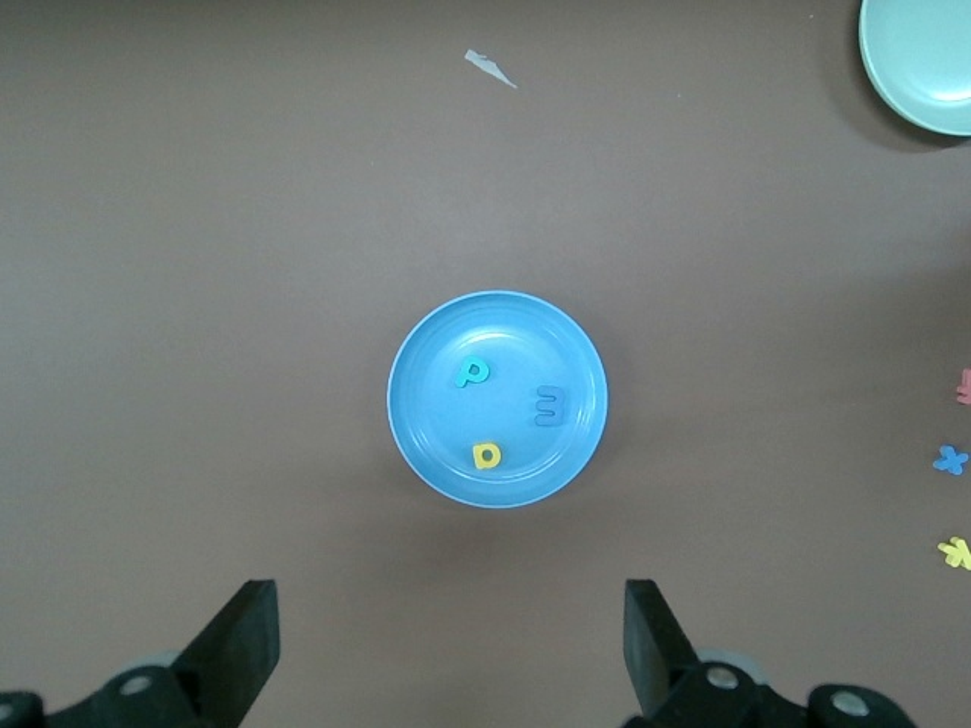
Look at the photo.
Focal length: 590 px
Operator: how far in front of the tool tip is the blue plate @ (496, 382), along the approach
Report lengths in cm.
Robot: 38.5 cm
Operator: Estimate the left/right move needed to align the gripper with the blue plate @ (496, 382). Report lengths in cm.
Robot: 1.6 cm to the right
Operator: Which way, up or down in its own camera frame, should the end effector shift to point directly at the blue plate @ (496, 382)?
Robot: up
